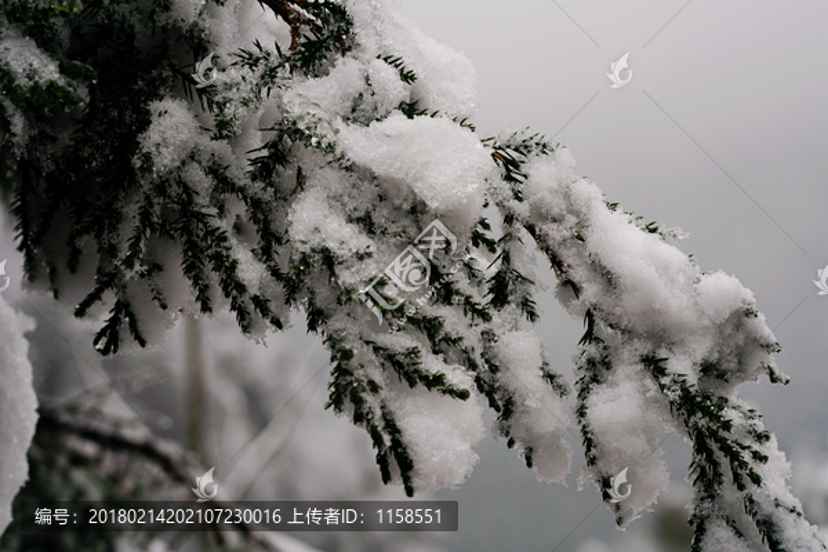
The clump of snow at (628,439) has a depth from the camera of 0.314 m.
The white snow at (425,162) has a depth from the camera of 0.271 m.
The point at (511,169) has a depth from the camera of 0.354 m.
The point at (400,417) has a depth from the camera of 0.253 m.
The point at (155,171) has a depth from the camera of 0.304 m.
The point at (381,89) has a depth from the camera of 0.303 m.
